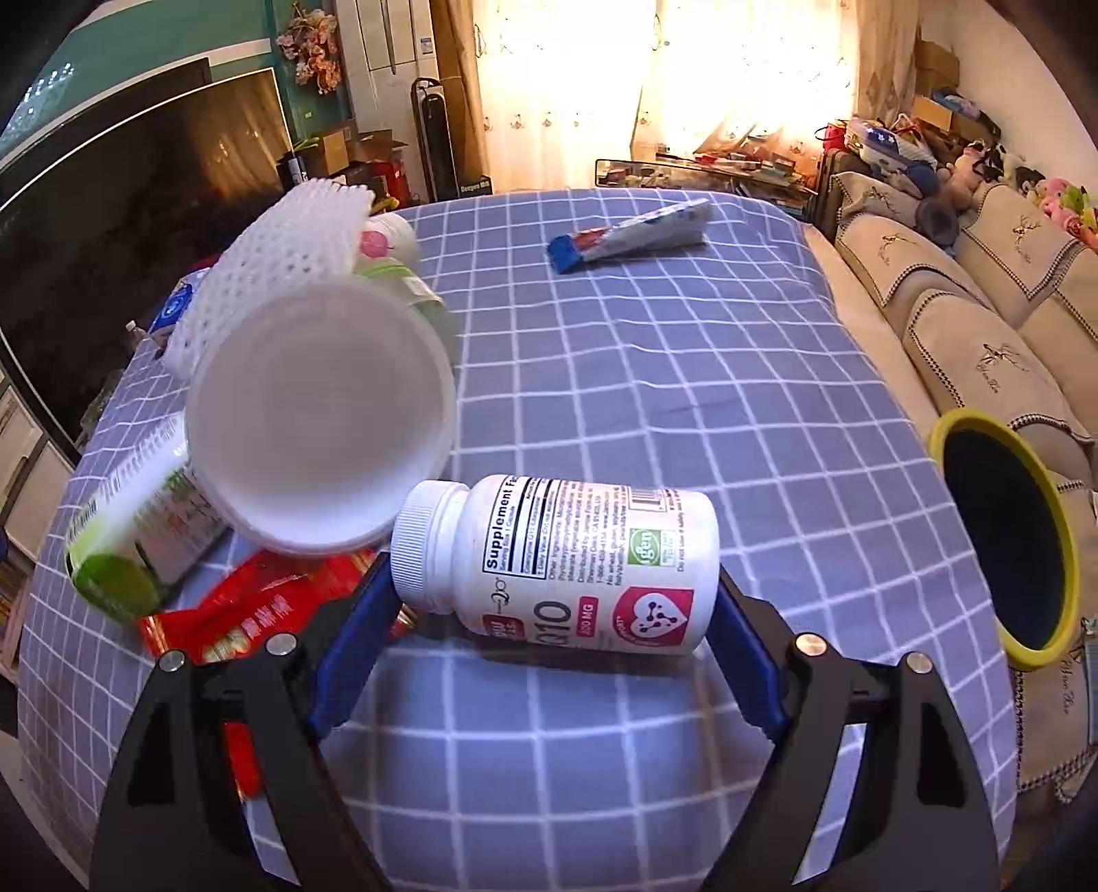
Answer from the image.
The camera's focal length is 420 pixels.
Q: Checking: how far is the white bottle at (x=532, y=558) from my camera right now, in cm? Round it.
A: 9 centimetres
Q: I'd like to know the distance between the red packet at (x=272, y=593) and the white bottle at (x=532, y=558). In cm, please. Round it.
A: 11 centimetres
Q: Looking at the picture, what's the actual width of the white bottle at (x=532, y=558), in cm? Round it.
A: 4 centimetres
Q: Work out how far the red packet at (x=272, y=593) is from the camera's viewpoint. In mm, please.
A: 126 millimetres
